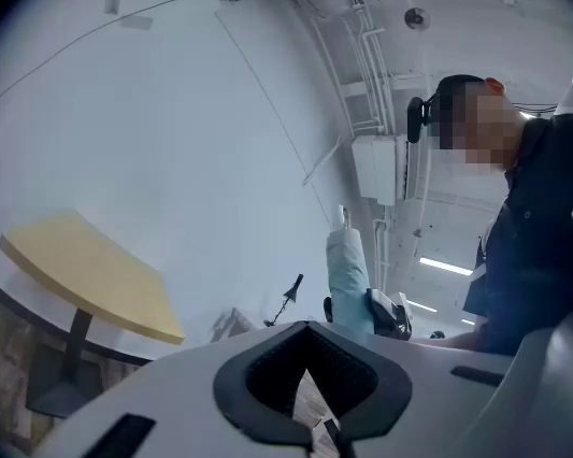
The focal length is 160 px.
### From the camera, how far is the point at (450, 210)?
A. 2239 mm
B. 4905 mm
A.

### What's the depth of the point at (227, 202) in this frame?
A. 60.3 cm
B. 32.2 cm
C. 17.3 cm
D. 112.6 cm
D.

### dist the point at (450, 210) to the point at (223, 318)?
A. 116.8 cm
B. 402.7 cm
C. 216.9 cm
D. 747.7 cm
B.

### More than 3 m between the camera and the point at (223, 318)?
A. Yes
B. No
B.

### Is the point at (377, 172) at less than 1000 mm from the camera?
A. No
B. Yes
A.

